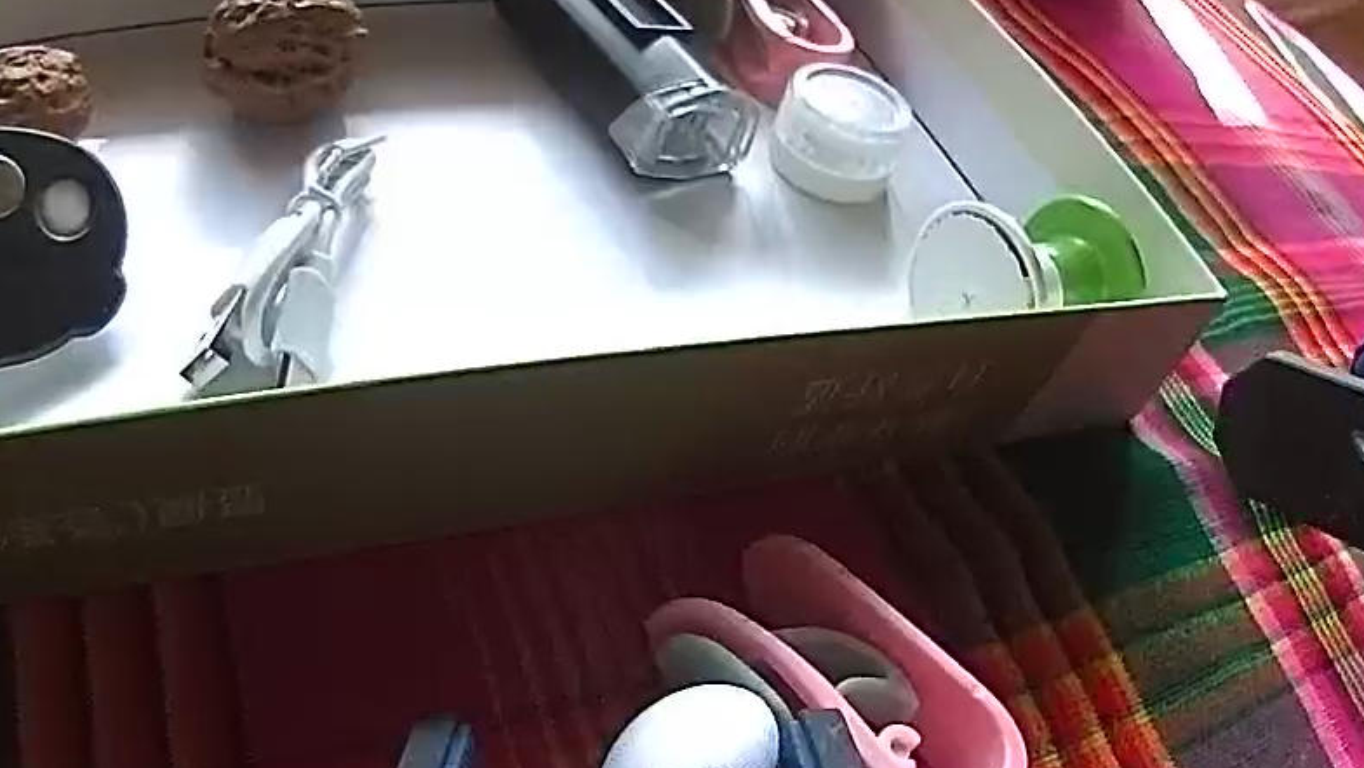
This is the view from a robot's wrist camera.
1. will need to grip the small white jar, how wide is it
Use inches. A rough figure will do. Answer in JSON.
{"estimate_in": 1}
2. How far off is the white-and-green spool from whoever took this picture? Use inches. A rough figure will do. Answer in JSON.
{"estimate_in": 6}
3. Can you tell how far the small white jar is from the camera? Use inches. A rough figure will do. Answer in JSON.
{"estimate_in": 8}
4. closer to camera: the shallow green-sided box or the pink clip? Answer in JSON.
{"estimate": "shallow green-sided box"}
